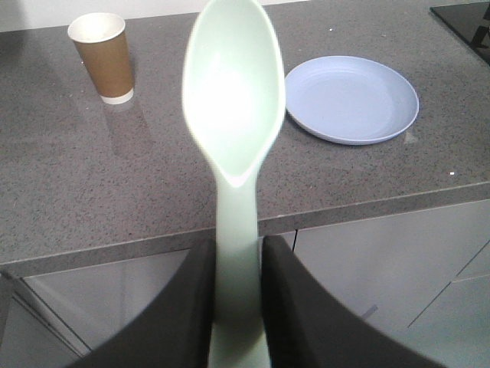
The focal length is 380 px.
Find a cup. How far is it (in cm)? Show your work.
Location: (97, 34)
Edges: (86, 67), (127, 46)
Size in pixels = √((127 − 86)² + (67 − 46)²) = 46 px
True size ≈ 7.5 cm
Depth = focal length × true size / size in pixels = 380 × 7.5 / 46 = 62.0 cm
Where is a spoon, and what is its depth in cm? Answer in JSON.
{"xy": [233, 95], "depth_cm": 13.9}
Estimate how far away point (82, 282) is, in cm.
55.1
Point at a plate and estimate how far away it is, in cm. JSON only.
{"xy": [349, 100], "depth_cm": 66.1}
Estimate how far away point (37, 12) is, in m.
0.833
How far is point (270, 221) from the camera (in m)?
0.516
